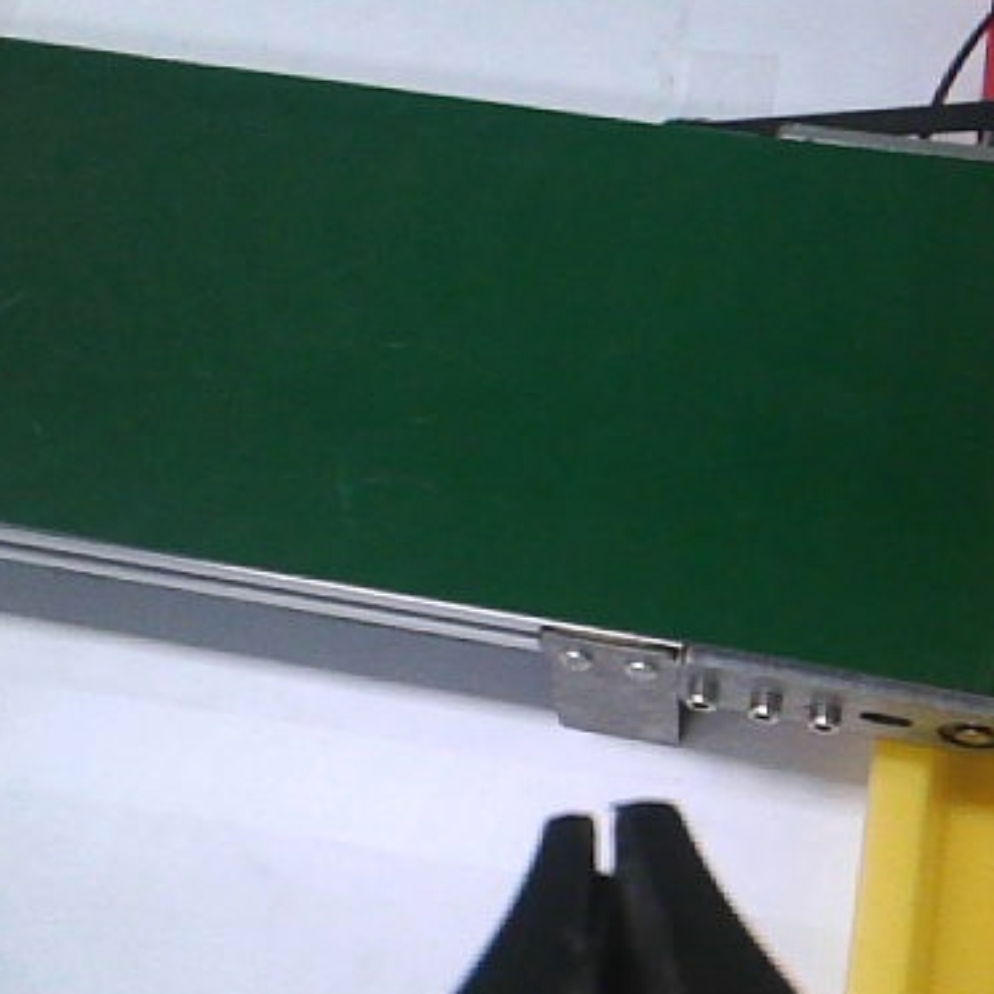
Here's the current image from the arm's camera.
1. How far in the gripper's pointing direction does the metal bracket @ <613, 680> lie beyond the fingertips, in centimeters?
Only counting the approach direction, the metal bracket @ <613, 680> is forward of the fingertip plane by 19.2 centimeters.
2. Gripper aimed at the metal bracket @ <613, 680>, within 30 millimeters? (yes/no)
no
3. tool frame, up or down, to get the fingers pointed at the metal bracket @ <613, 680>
For pointing at the metal bracket @ <613, 680>, the required vertical shift in the gripper's frame is down.
